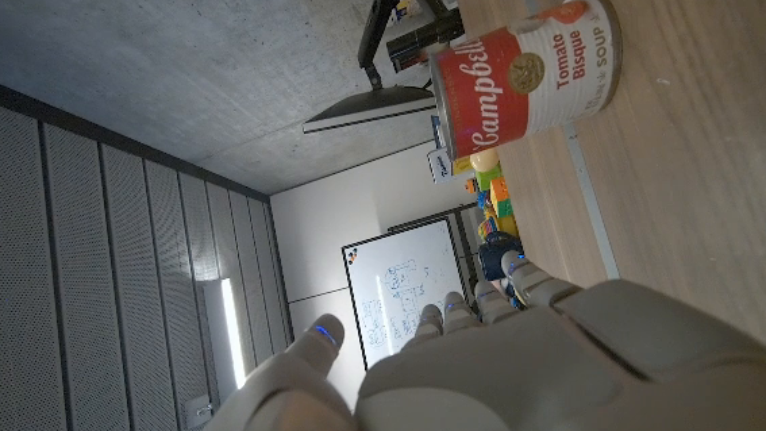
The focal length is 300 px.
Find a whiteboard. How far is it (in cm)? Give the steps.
Pixel: (401, 265)
Edges: (355, 306), (461, 279)
Span in the image = sqrt((461 - 355)**2 + (306 - 279)**2) = 109 px
Actual span ~ 74.2 cm
Distance from the camera = focal length * actual span / span in the image = 300 * 74.2 / 109 = 204.2 cm
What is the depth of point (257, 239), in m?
2.28
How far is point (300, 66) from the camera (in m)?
1.35
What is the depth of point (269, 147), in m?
1.89
